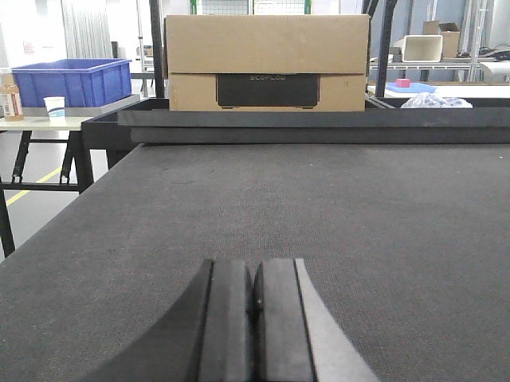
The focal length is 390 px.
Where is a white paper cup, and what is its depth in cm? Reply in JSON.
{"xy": [55, 107], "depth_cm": 137.9}
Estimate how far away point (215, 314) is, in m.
0.085
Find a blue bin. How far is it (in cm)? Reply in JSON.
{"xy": [72, 81], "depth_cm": 143.1}
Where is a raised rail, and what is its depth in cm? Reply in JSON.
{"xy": [319, 119], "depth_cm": 90.9}
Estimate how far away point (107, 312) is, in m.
0.356
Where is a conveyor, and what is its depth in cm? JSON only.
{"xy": [335, 207], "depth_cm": 56.7}
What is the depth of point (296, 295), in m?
0.090
